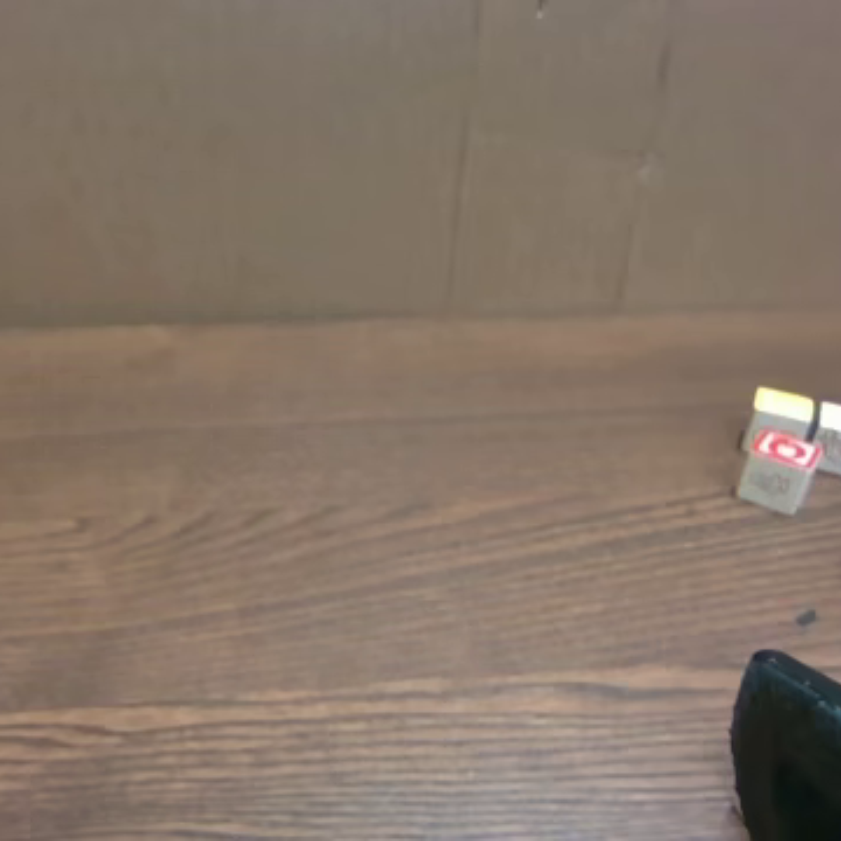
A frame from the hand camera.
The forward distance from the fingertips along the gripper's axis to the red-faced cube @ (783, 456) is 0.275 metres.
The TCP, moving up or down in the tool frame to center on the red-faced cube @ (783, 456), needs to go 0.117 metres down.
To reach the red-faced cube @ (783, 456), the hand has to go right.
